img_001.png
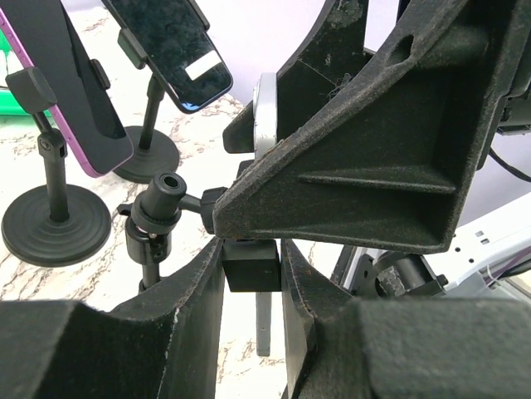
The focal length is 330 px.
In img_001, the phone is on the left.
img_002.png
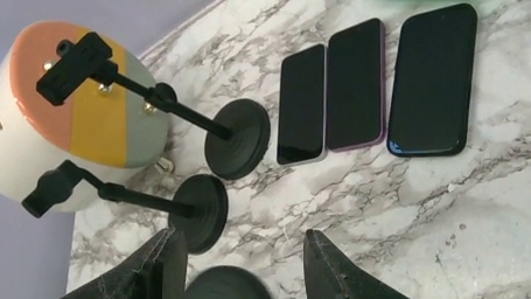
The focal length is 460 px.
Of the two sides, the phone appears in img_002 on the right.
